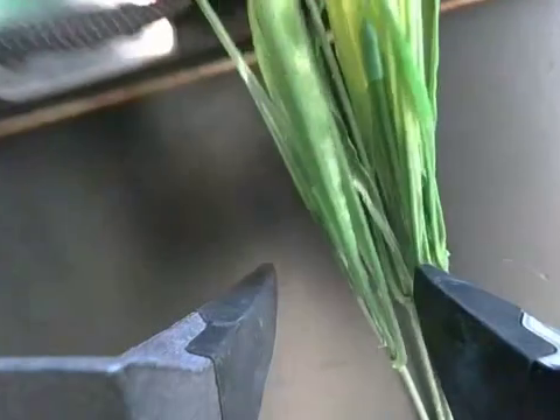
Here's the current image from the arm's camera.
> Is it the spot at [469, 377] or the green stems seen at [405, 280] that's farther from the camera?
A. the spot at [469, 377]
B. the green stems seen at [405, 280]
B. the green stems seen at [405, 280]
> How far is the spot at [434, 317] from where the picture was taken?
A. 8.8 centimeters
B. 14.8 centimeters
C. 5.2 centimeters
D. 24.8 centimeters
A. 8.8 centimeters
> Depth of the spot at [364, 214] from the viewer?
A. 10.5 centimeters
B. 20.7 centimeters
A. 10.5 centimeters
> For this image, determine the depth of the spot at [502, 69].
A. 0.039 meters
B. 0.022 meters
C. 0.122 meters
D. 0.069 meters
C. 0.122 meters
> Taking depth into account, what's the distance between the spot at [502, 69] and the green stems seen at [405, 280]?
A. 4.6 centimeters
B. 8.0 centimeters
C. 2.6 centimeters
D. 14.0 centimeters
B. 8.0 centimeters
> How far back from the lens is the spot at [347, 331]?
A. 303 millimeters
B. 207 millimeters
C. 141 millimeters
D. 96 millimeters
C. 141 millimeters
